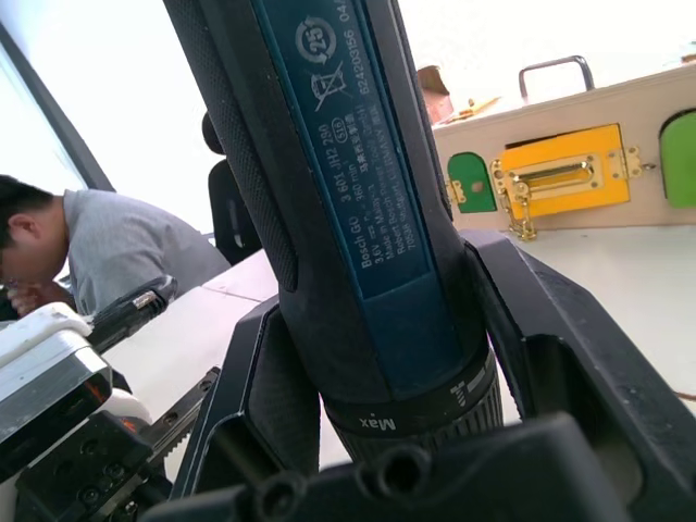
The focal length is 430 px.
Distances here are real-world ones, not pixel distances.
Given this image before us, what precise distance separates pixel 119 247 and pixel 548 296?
0.96 metres

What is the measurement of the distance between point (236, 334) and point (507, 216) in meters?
0.42

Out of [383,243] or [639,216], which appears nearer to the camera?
[383,243]

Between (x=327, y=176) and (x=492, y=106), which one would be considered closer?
(x=327, y=176)

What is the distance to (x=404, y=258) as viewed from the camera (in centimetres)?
6.6

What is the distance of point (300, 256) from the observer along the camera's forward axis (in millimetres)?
66

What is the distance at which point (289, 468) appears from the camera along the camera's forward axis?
0.07 metres

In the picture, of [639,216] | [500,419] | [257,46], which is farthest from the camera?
[639,216]

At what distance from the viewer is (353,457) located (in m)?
0.08

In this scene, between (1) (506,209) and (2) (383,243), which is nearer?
(2) (383,243)

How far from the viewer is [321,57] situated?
0.192 ft

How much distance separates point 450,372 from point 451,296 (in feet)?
0.04

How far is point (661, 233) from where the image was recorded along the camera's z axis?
367 mm

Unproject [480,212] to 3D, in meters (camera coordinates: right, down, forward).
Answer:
(0.144, -0.048, 0.467)

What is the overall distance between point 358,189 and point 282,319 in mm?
32

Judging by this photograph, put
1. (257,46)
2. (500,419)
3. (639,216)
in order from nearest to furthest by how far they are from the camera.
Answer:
1. (257,46)
2. (500,419)
3. (639,216)

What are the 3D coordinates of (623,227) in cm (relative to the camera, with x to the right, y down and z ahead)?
(24.9, -2.6, 38.3)

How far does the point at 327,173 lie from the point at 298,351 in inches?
1.36

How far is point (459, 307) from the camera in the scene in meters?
0.07

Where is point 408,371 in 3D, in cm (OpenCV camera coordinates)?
(1.0, 1.9, 7.1)

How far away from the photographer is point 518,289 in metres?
0.06

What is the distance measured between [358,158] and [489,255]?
0.095ft

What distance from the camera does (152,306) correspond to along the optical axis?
0.591 ft
